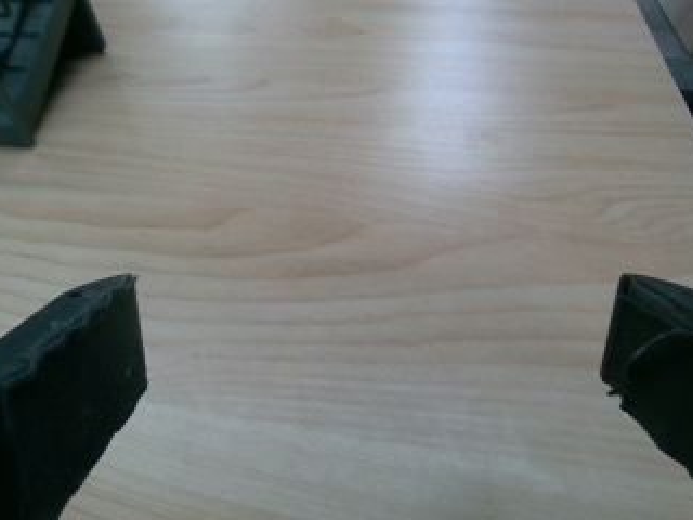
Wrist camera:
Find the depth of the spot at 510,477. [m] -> 0.132 m
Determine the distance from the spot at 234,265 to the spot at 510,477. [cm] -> 11.6 cm
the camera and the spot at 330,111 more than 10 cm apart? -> yes
